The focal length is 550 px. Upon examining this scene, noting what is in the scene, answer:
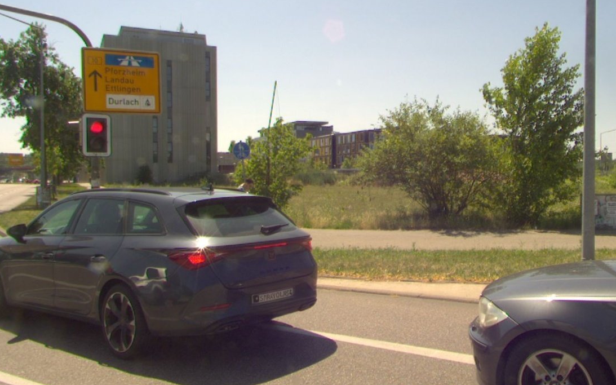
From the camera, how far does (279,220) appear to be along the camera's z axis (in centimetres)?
532

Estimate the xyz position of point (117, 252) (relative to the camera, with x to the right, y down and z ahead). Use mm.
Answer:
(-1657, 509, 5137)

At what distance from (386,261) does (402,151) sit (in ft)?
30.6

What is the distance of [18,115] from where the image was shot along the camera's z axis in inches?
1339

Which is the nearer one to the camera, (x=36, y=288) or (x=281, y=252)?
(x=281, y=252)

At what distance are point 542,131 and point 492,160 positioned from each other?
8.84 feet

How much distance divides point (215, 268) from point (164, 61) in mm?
13214

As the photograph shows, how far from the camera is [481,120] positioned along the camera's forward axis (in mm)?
16792

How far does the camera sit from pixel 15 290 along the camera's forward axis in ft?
21.0

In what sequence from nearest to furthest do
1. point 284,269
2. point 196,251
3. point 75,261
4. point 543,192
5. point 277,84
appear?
point 196,251, point 284,269, point 75,261, point 543,192, point 277,84

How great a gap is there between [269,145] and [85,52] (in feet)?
26.1

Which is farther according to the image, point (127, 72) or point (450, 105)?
point (450, 105)

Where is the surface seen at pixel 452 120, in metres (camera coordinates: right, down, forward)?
(4.51, -2.14, 16.75)

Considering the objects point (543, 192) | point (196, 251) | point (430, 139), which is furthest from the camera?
point (543, 192)

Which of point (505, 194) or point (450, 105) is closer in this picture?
point (505, 194)

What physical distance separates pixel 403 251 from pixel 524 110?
7.77 m

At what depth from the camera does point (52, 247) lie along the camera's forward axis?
5919 millimetres

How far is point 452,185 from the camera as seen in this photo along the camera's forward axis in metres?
16.9

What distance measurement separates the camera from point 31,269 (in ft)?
20.1

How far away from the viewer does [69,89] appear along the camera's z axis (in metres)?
36.2

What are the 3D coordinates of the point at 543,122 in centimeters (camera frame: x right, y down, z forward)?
(735, -210, 1656)

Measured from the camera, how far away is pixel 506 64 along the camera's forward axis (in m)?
17.3

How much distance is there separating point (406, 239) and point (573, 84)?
25.2 ft
